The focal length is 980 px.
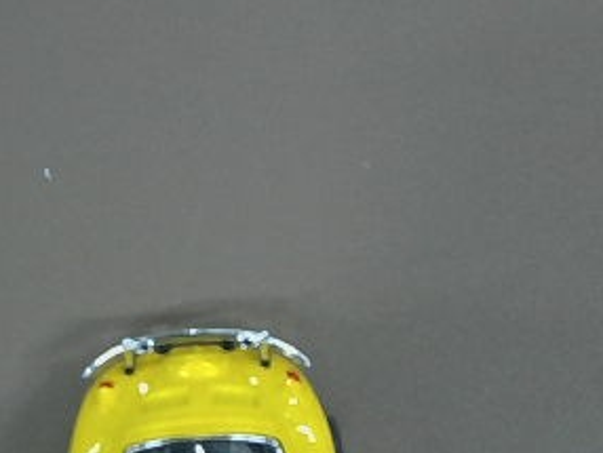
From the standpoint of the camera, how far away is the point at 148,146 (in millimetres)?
197

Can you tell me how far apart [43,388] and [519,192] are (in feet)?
0.336

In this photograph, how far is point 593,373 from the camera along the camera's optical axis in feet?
0.645

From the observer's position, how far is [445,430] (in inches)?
7.53

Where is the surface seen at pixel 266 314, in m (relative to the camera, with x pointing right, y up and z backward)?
(-0.007, -0.017, -0.192)

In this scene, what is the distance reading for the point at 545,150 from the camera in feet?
0.673

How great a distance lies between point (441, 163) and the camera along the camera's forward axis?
0.202m

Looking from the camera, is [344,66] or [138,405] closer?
[138,405]

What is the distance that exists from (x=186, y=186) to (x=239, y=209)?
0.038 ft

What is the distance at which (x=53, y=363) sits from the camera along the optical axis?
0.186m

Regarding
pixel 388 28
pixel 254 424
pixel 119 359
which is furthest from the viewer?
pixel 388 28

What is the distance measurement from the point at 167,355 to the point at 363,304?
0.138 ft

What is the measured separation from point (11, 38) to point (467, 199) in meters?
0.099

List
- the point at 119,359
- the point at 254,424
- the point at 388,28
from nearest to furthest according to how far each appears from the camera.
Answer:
the point at 254,424, the point at 119,359, the point at 388,28

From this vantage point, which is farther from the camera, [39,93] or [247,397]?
[39,93]

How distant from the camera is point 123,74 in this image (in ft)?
0.654

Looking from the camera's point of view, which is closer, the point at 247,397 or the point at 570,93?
the point at 247,397

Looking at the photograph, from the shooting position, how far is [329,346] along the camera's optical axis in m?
0.192

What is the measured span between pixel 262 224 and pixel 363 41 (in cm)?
4.5

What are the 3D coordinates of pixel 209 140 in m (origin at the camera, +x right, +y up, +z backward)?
(-0.019, 0.018, -0.198)

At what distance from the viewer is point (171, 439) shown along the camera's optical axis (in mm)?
157

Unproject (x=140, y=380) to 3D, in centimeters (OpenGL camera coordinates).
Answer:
(-2.8, -2.7, -16.9)
